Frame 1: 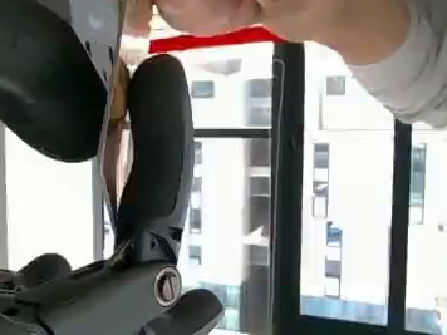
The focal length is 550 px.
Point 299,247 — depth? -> Looking through the camera, point 299,247 is about 3.42 metres away.
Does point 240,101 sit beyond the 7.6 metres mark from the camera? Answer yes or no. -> no
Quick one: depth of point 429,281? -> Relative to the camera, point 429,281 sits at a depth of 3.23 metres.
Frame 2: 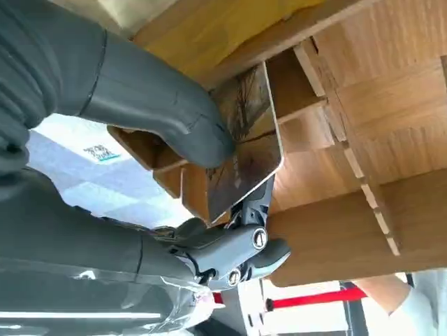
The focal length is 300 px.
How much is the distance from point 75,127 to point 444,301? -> In the real scene, point 75,127 and point 444,301 are separated by 0.81 metres, point to point.
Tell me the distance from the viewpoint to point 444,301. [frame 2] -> Point 444,301 appears at a camera distance of 0.65 metres.
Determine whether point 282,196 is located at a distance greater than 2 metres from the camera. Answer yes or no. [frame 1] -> yes
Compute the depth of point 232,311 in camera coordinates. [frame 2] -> The distance between the lens and point 232,311 is 1.19 metres.
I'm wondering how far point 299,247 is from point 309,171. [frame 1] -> A string stretched from point 309,171 to point 299,247 would measure 0.47 metres.
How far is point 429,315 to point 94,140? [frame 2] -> A straight line from point 429,315 to point 94,140 would be 0.80 metres long.
